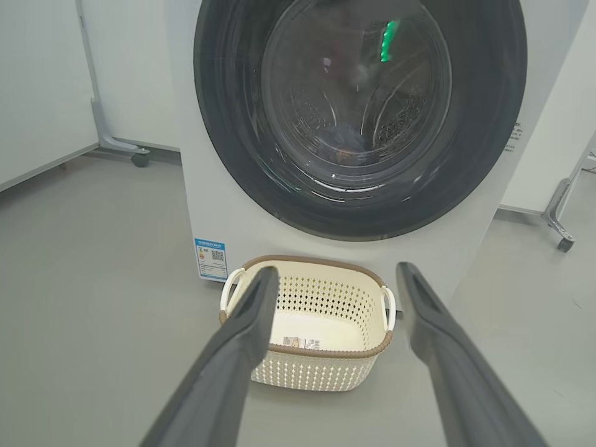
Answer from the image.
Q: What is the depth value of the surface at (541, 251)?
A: It's roughly 97 cm from the lens.
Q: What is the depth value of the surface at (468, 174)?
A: It's roughly 43 cm from the lens.
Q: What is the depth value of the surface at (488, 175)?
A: It's roughly 46 cm from the lens.
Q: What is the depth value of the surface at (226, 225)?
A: It's roughly 62 cm from the lens.
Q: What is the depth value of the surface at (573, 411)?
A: It's roughly 51 cm from the lens.
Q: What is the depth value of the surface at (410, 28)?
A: It's roughly 39 cm from the lens.
